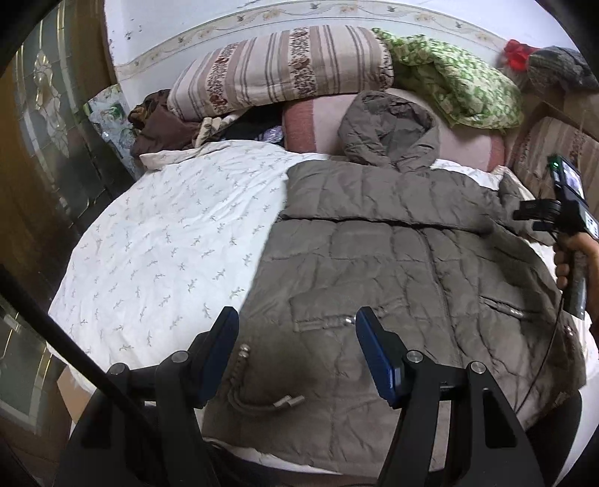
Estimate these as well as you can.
- Could you estimate how far the point at x=247, y=397 is from the camera (centimeters)? Number only.
= 18.7
- Is the striped pillow near x=284, y=71 more remote from the camera than the point at x=428, y=207?
= Yes
- What distance separates the point at x=172, y=95 from the camera (centimeters)? Number only.
= 59.0
- Compute the depth of the grey coat near x=393, y=270 in camera coordinates. I need it in centimeters. Number only.
= 28.8
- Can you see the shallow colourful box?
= No
- Point to the bed, then give the depth in centimeters.
= x=168, y=244, 40.9 centimeters
